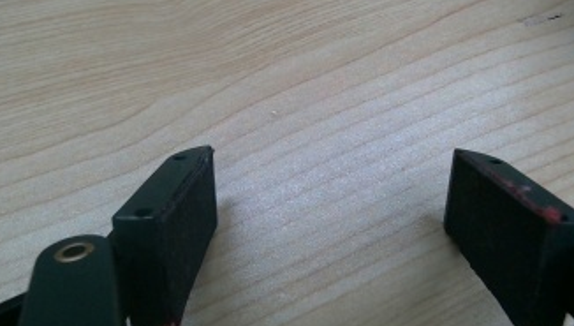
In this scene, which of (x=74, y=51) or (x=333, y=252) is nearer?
(x=333, y=252)

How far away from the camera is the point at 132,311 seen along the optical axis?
0.066m

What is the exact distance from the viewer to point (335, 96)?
0.425 ft

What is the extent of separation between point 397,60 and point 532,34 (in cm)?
5.6

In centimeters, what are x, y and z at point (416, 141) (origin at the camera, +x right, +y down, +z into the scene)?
(4.1, -0.7, 12.1)

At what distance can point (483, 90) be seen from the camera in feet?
0.426

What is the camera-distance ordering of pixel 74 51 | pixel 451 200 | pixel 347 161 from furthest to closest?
pixel 74 51
pixel 347 161
pixel 451 200

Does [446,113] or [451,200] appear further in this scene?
[446,113]

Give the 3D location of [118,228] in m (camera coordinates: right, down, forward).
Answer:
(-0.027, 0.011, 0.063)

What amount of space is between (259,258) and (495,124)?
0.087 meters

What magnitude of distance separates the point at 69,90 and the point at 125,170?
4.0 cm

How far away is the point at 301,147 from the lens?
0.121 m

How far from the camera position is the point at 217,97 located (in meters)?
0.130

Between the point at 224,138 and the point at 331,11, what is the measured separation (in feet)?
0.227

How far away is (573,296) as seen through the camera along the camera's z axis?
64 mm

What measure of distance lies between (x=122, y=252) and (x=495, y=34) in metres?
0.147

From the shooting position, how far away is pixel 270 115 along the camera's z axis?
126 mm

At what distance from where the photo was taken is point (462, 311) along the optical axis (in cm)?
9.7

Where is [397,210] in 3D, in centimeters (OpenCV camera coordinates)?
(3.2, 1.4, 11.0)

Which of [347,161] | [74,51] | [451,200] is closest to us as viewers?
[451,200]

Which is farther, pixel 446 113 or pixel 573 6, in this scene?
pixel 573 6

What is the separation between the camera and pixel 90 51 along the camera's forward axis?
0.140 metres
